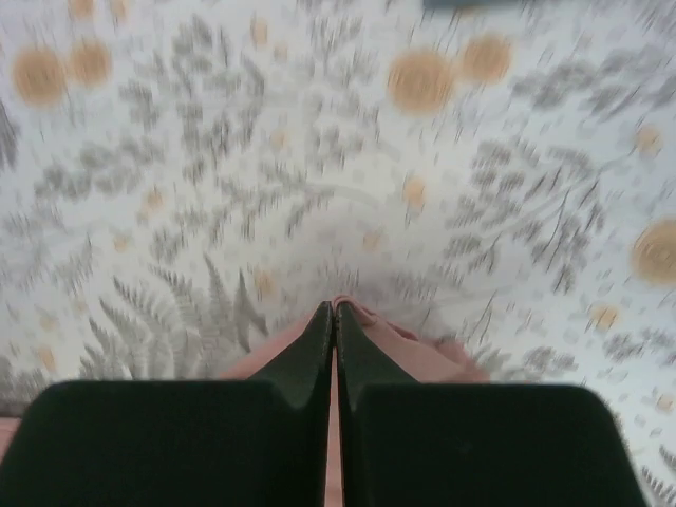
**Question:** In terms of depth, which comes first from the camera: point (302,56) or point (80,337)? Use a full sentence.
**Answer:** Point (302,56) and point (80,337) differ in depth, and the closer of them is point (302,56).

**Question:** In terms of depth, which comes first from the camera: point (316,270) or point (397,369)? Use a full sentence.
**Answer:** Point (316,270) and point (397,369) differ in depth, and the closer of them is point (397,369).

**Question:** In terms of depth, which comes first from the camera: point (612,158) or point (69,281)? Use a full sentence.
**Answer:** Point (612,158) and point (69,281) differ in depth, and the closer of them is point (612,158).

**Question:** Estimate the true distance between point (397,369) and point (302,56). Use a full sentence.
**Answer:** The distance from point (397,369) to point (302,56) is 233 millimeters.

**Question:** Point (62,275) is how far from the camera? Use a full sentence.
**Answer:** The distance from the camera to point (62,275) comes out to 300 millimeters.

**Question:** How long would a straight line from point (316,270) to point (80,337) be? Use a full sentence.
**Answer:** Point (80,337) lies at a distance from point (316,270) of about 185 millimeters.

